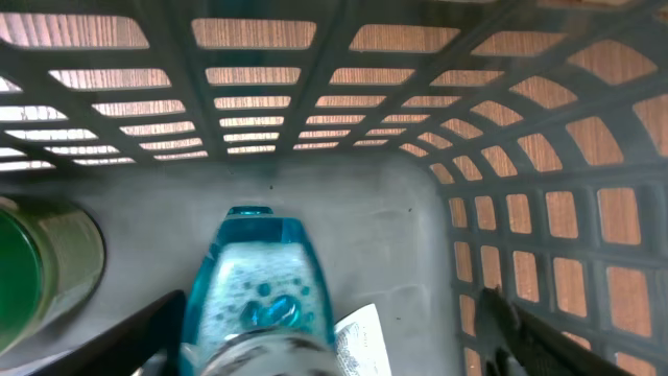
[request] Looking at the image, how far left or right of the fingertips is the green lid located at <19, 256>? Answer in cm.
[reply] left: 11.0 cm
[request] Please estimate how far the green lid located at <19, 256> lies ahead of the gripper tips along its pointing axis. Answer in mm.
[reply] 24 mm
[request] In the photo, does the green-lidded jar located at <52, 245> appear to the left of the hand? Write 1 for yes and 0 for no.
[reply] 1
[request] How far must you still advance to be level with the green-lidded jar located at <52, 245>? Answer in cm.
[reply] 4.2 cm
